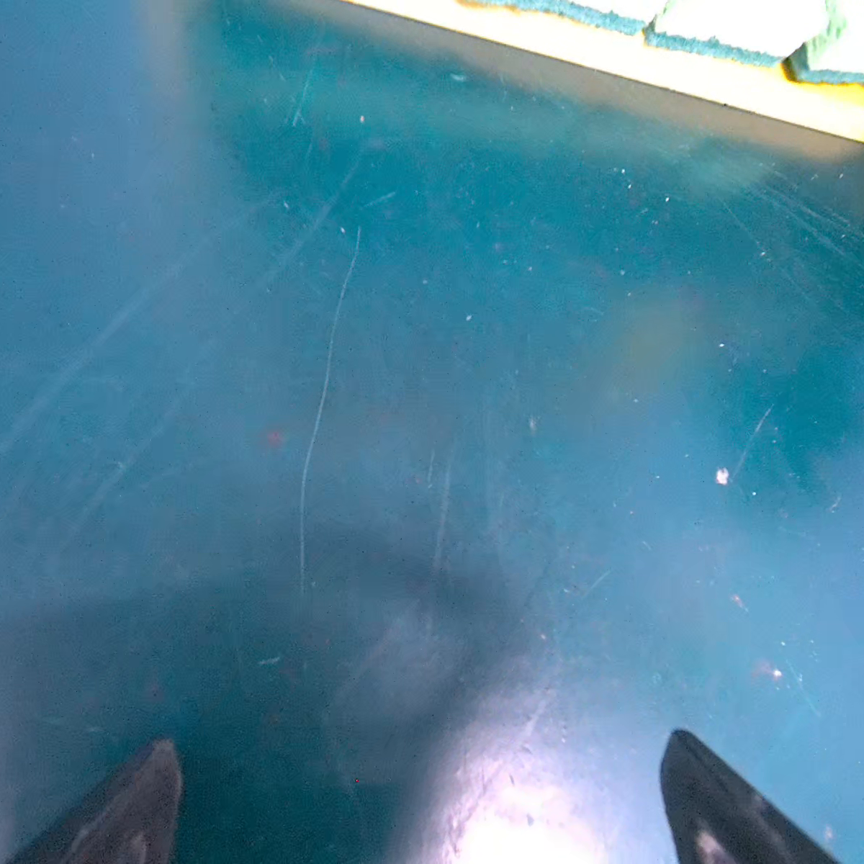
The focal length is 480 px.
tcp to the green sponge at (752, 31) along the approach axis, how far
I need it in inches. 5.6 inches forward.
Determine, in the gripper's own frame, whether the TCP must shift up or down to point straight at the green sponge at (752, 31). Up.
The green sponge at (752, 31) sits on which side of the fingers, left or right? right
